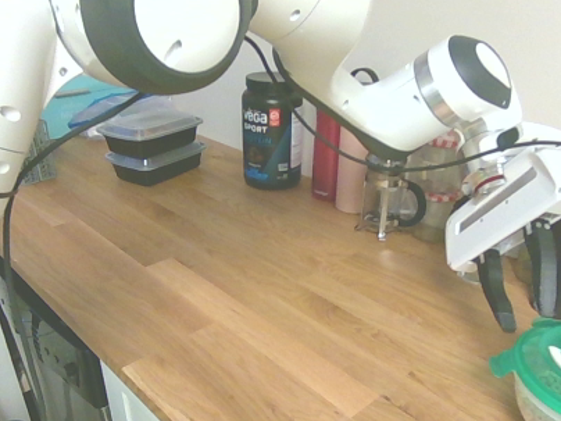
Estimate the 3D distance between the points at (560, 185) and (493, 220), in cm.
9.9
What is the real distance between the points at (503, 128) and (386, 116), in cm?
13.5
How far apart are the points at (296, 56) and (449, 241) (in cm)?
32.7
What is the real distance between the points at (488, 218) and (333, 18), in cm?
30.6
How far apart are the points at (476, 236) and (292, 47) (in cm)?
31.9
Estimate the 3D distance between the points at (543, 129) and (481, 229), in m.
0.130
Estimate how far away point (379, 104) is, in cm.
64.8
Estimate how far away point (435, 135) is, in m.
0.649
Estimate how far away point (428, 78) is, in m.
0.603
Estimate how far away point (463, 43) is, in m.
0.590
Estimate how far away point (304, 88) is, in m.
0.567
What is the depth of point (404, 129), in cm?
64.3
